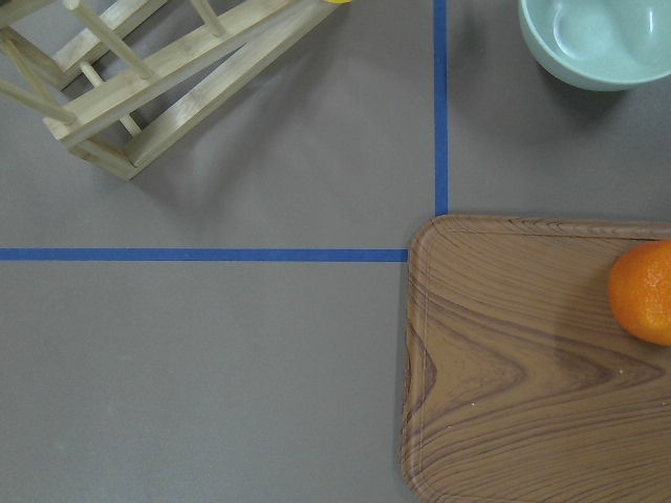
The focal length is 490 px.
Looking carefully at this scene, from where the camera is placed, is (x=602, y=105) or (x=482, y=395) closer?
(x=482, y=395)

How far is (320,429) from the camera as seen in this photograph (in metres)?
0.369

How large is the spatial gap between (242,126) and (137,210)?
109 mm

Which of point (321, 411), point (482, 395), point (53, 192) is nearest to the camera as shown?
point (482, 395)

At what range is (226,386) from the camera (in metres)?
0.378

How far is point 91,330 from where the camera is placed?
0.390m

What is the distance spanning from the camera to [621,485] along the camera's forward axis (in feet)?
1.099

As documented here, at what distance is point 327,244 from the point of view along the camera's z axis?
0.381 metres

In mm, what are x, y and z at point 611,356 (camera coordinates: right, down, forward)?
(194, 72, 343)

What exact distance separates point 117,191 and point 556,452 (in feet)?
1.268

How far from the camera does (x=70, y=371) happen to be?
389 millimetres

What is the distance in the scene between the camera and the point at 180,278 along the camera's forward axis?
388 mm

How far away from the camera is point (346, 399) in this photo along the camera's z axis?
0.370m

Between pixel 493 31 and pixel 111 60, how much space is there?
311mm

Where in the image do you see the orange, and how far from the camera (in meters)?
[641, 293], 0.313 meters

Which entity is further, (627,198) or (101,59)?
(101,59)

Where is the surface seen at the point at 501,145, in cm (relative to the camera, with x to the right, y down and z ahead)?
(12.8, -8.4, 37.6)

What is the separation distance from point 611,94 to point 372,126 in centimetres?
18.4
